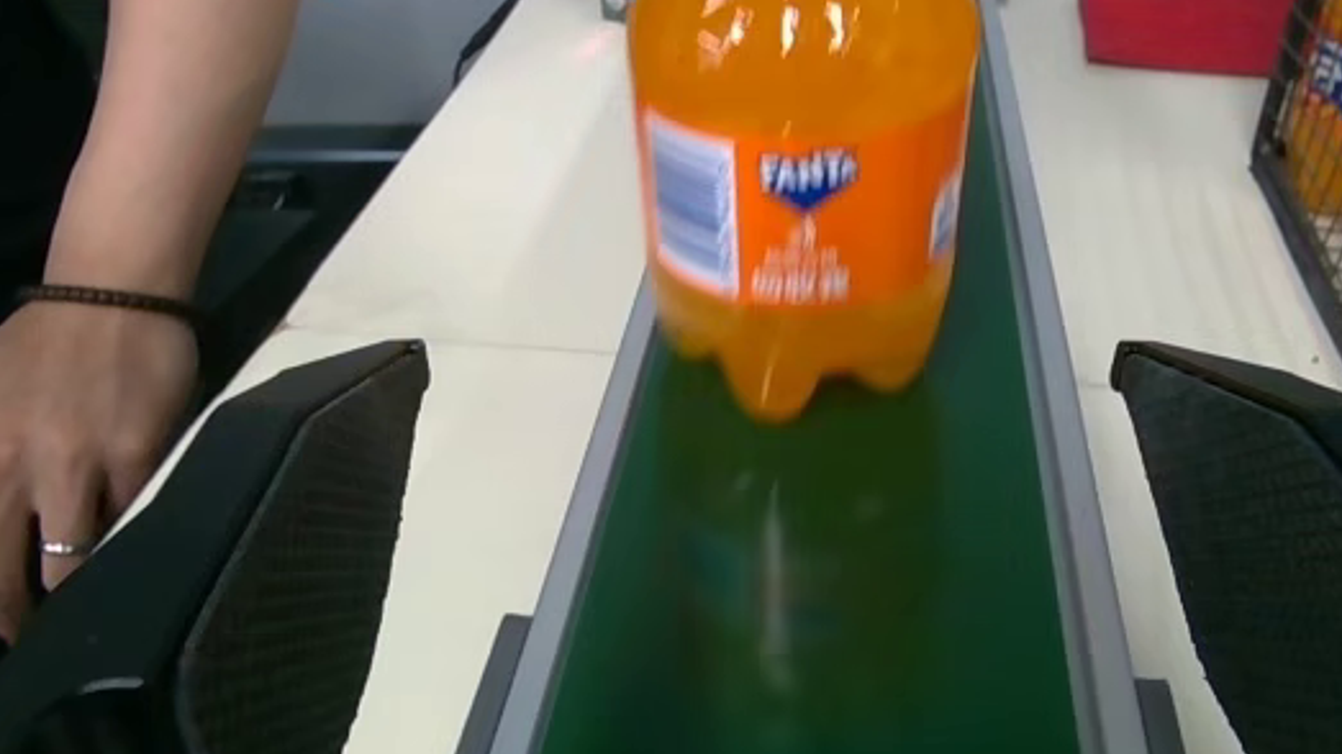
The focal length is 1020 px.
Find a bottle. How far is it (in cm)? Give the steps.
Position in the image: (804, 55)
Opposite edges: (632, 44), (976, 44)
Size in pixels = 976 − 632 = 344 px
Real size ≈ 5.8 cm
Depth = focal length × real size ÷ size in pixels = 1020 × 5.8 ÷ 344 = 17.2 cm
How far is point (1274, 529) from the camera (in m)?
0.076
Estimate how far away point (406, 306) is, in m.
0.381
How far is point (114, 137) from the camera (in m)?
0.411
